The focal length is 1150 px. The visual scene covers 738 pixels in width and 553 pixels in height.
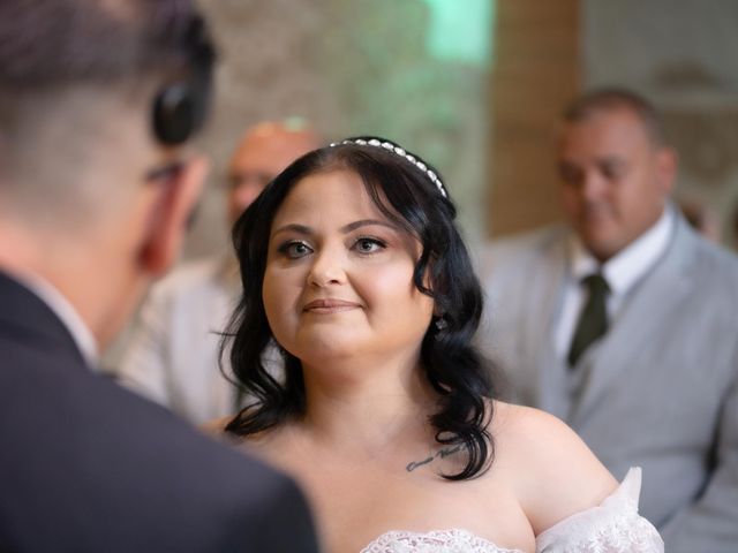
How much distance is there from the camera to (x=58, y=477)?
0.89 metres

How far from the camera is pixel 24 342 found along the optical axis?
96 centimetres

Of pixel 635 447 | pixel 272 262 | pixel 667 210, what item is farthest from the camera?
pixel 667 210

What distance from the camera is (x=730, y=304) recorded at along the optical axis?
3.17m

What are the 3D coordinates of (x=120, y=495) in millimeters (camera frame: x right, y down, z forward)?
(-192, 170, 894)

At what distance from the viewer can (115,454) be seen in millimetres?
903

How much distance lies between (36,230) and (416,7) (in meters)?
4.89

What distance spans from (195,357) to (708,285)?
161 centimetres

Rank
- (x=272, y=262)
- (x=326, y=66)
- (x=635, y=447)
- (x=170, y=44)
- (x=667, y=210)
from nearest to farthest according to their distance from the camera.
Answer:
1. (x=170, y=44)
2. (x=272, y=262)
3. (x=635, y=447)
4. (x=667, y=210)
5. (x=326, y=66)

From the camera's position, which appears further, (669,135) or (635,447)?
(669,135)

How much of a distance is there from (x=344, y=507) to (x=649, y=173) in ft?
7.14

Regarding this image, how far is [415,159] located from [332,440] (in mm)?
502

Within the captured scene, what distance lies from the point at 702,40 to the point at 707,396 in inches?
121

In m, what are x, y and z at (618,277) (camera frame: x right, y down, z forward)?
(0.74, 0.00, 3.42)

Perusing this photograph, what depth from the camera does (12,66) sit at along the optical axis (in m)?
0.95

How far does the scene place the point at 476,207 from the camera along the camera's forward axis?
586 centimetres

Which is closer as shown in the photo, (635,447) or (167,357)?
(635,447)

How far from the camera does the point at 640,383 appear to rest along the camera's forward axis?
3.09 m

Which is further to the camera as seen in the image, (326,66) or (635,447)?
(326,66)

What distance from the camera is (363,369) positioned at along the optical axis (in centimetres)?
182

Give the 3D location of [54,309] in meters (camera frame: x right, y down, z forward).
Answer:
(-0.26, 0.03, 0.96)

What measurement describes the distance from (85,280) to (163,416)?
133 millimetres

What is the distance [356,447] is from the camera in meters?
1.84
